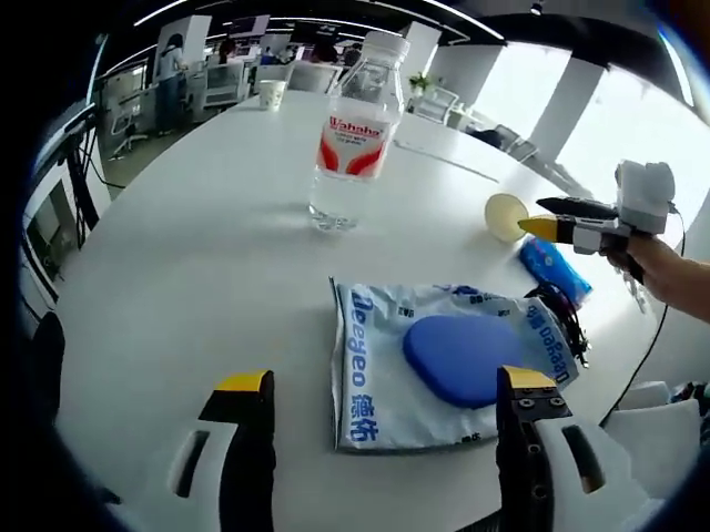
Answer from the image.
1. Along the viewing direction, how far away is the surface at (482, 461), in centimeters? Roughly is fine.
Around 11cm.
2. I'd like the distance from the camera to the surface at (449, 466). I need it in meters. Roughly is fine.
Around 0.11m.
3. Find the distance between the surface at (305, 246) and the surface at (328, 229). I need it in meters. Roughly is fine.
Around 0.03m.
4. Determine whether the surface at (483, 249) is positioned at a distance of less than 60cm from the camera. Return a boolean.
True
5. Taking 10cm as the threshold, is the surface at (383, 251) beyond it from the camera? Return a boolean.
True
